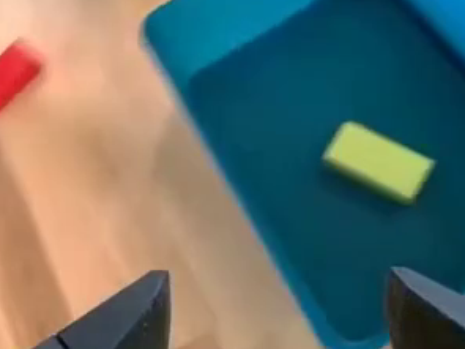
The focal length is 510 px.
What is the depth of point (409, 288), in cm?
9.4
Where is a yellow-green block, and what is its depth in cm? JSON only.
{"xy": [371, 158], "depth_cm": 32.8}
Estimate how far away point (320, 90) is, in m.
0.369
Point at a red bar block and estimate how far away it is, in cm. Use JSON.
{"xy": [13, 71], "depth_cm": 41.3}
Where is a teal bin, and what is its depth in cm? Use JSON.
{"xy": [336, 33], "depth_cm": 38.1}
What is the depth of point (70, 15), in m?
0.438
